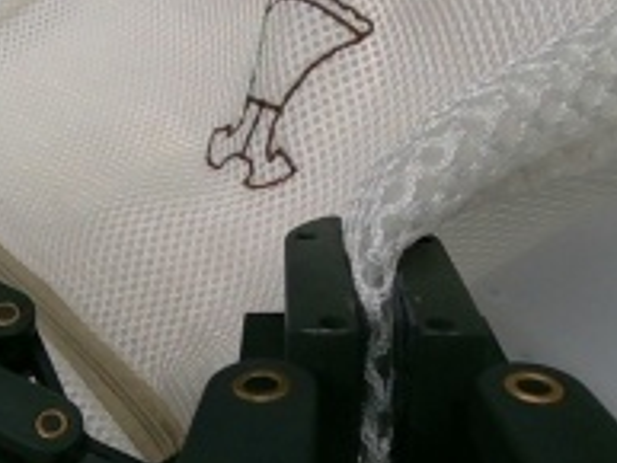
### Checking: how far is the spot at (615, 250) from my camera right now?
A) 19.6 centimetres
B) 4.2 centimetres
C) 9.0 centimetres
A

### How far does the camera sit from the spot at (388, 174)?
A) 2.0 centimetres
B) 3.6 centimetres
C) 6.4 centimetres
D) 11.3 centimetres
D

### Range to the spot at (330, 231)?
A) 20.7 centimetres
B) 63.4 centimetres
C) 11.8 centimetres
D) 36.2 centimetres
C

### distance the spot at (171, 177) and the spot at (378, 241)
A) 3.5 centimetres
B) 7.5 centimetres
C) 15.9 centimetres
C

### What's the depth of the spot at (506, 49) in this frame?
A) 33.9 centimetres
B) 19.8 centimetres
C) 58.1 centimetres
B

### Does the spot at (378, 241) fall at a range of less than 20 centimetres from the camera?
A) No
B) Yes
B

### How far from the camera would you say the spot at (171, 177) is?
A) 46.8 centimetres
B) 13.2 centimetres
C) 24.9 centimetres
C

